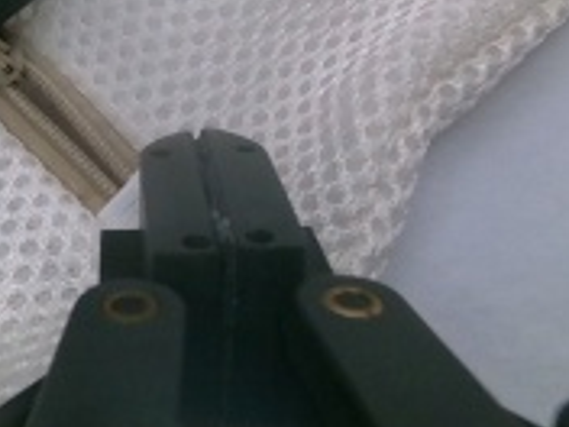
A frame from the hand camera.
Checking: how far is the zipper seen at [50, 111] from my camera right now, in centimeters? No need to be exact.
10
Need depth of the point at [425, 182] from the camera. Give it in centimeters. No need to be exact.
12
I want the one farther from the camera, the point at [4, 334] or the point at [441, 143].
point at [441, 143]
